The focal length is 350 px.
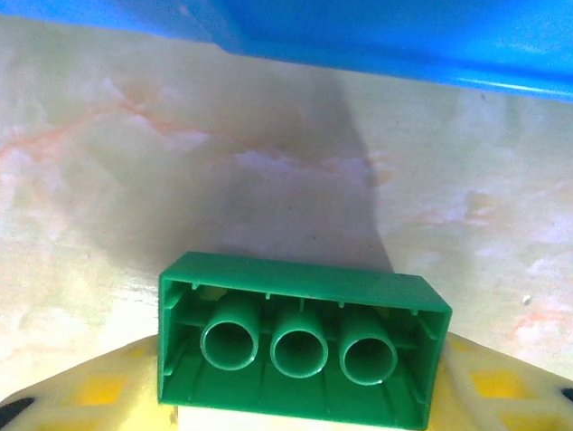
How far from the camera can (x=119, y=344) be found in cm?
10.4

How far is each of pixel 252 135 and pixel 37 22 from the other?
0.061 metres

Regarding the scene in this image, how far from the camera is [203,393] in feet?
0.279

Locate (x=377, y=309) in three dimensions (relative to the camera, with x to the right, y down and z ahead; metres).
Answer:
(0.025, 0.025, 0.095)

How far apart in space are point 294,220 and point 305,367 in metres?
0.038

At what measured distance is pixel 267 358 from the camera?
3.64 inches

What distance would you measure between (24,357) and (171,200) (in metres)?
0.067

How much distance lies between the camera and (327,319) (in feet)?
0.308

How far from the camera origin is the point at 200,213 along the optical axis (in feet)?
0.320

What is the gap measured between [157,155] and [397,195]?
0.066 meters

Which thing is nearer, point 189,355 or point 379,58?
point 379,58

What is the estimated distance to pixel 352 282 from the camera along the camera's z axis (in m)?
0.089

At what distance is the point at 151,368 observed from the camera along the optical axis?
0.084 m

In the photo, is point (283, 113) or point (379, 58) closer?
point (379, 58)

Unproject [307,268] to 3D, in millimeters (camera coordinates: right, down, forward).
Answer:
(6, 14, 96)

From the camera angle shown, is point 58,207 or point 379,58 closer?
point 379,58

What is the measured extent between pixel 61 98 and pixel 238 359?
0.082 meters

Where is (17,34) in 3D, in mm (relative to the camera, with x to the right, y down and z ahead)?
(-69, -46, 90)

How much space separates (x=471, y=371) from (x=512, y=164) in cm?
5.6

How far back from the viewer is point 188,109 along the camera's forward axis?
0.304 ft

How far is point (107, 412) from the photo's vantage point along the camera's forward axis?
67 mm
